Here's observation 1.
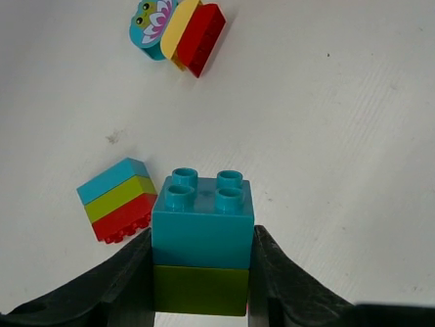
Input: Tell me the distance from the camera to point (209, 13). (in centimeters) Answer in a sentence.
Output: The image puts point (209, 13) at a depth of 36.2 cm.
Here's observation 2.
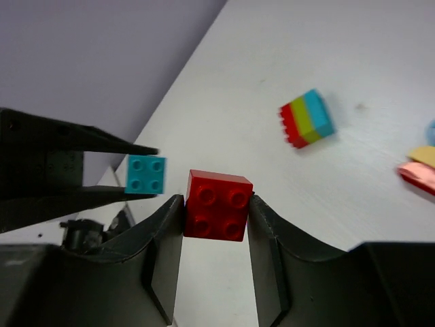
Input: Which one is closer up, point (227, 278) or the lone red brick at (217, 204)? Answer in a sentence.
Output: Of the lone red brick at (217, 204) and point (227, 278), the one nearer the lens is the lone red brick at (217, 204).
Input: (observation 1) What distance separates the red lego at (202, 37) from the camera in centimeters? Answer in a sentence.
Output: As far as I can tell, the red lego at (202, 37) is 36.2 cm from the camera.
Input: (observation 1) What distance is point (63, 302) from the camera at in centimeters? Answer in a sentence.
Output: The depth of point (63, 302) is 7.4 cm.
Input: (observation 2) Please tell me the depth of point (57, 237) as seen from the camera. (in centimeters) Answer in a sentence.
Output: Measured from the camera, point (57, 237) is 48.5 cm away.
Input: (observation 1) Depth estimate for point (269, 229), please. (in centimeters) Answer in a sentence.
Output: The camera sees point (269, 229) at a depth of 34.6 cm.
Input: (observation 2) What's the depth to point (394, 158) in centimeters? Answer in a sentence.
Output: Point (394, 158) lies at roughly 31.1 cm from the camera.
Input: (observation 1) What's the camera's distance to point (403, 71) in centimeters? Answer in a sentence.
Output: Relative to the camera, point (403, 71) sits at a depth of 33.4 cm.
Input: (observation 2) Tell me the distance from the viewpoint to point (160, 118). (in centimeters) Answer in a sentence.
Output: Point (160, 118) lies at roughly 71.2 cm from the camera.
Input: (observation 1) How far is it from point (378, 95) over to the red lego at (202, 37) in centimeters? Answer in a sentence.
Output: The red lego at (202, 37) lies at a distance from point (378, 95) of about 16.7 cm.
